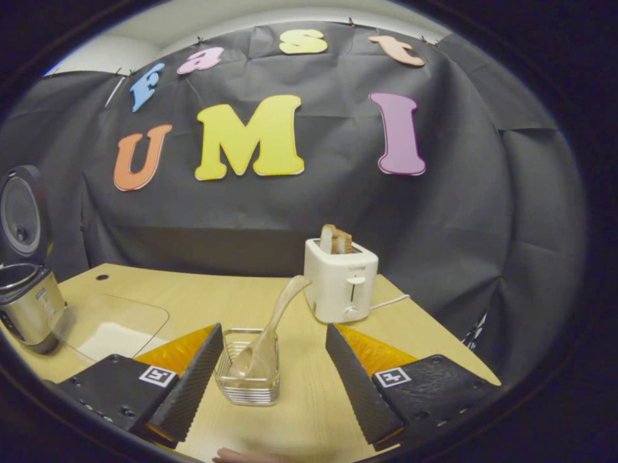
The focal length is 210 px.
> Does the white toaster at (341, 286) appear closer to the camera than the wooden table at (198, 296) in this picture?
yes
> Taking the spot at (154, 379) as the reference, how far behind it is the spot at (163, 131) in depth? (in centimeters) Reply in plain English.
Around 55.9 cm deeper.
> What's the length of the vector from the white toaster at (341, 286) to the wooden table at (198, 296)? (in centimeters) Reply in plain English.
They're about 36.6 cm apart.
